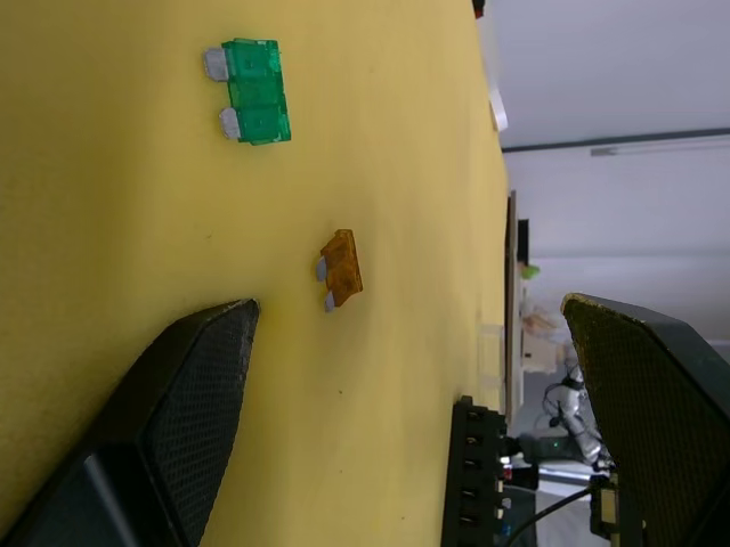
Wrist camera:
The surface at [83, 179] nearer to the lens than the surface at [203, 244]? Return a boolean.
true

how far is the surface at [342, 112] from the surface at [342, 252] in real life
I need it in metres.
around 0.047 metres

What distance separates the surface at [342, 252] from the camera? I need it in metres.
around 0.129 metres

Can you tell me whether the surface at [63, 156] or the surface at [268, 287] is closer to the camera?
the surface at [63, 156]

